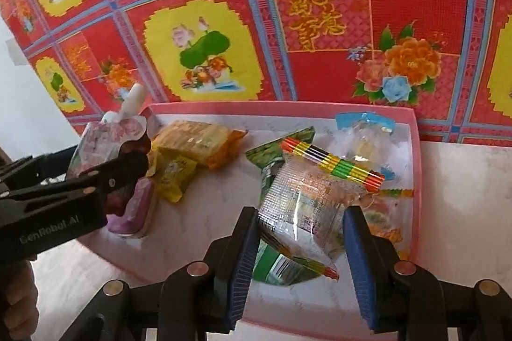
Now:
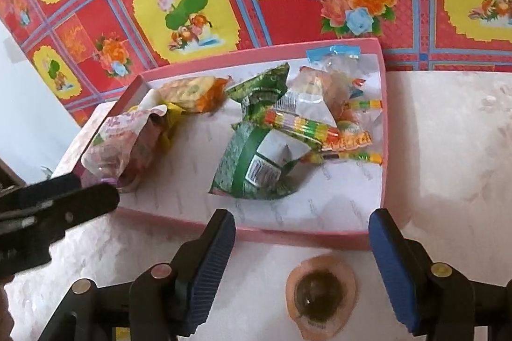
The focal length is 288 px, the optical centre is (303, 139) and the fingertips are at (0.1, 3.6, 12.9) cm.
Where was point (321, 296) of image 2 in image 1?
out of view
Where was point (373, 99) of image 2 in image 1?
[405, 184]
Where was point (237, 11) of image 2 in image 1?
[261, 60]
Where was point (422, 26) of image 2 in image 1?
[461, 100]
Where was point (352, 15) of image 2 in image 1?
[390, 82]
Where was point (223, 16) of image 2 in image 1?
[245, 62]
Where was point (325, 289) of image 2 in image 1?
out of view
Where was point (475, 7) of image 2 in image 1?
out of view
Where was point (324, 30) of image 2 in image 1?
[357, 93]
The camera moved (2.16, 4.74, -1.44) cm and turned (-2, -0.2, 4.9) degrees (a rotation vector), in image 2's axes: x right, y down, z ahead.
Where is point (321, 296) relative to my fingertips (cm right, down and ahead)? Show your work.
Match in image 1: out of view, so can't triangulate
Depth by eye ≈ 13.8 cm
Right of the camera ≈ 1.0 cm
Down from the camera ≈ 8.4 cm
From the fingertips = (right, down, depth) − fingertips = (1.0, 8.4, 13.8) − (0.1, 3.6, 12.9) = (0.9, 4.8, 0.9) cm
Would closing now pinch that exact spot? no
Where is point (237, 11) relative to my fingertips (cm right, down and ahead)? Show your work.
Match in image 1: (261, 60)
Lens distortion: too large to triangulate
Depth by eye ≈ 23.7 cm
Right of the camera ≈ -6.0 cm
Down from the camera ≈ -11.5 cm
From the fingertips = (right, down, depth) − fingertips = (-6.0, -11.5, 23.7) − (0.1, 3.6, 12.9) = (-6.1, -15.1, 10.8) cm
Would closing now pinch that exact spot? no
